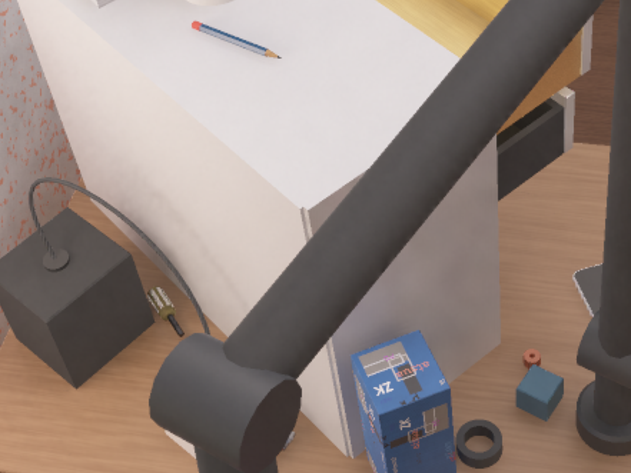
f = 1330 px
Measure the straight-line distance from pixel (46, 219) to the box at pixel (407, 420).
0.77 m

camera to the box at pixel (407, 420) distance pls
1.24 m

What distance is the screwdriver at pixel (163, 307) from the camera at?
1.55 m

